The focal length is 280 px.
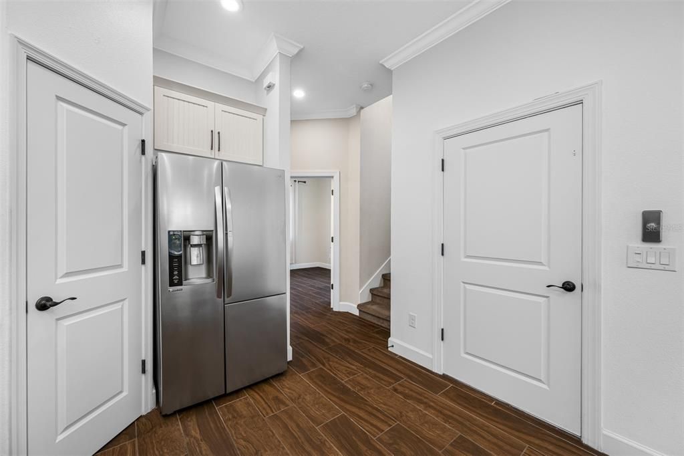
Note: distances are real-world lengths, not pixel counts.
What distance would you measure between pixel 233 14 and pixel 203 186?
4.70 feet

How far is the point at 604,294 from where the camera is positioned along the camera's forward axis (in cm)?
158

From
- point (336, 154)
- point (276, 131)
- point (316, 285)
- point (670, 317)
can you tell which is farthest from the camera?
point (316, 285)

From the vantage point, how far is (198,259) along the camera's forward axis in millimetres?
1992

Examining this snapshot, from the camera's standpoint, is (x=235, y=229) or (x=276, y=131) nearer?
(x=235, y=229)

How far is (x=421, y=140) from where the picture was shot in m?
2.59

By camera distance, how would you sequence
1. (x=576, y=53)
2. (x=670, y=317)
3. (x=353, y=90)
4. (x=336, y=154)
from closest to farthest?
(x=670, y=317), (x=576, y=53), (x=353, y=90), (x=336, y=154)

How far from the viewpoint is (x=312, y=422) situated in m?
1.83

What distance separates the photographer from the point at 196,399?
77.5 inches

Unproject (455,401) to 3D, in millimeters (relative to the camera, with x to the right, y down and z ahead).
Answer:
(839, 1277, 2047)

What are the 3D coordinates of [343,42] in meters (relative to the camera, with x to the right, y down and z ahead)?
(0.01, -1.72, 2.58)

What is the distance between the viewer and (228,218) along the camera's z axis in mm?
2059

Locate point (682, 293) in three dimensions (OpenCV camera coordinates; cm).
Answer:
(168, 32, 137)

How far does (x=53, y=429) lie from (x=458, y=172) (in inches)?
116

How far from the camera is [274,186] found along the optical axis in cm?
233

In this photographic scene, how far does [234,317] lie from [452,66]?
2701mm

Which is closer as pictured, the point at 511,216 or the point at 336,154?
the point at 511,216

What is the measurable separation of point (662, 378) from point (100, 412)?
306cm

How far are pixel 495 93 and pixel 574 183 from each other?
86 cm

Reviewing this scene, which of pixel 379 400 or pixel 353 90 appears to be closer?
pixel 379 400

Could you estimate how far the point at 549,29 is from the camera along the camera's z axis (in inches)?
70.3

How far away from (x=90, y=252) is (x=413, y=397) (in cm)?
232

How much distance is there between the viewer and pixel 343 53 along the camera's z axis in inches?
108
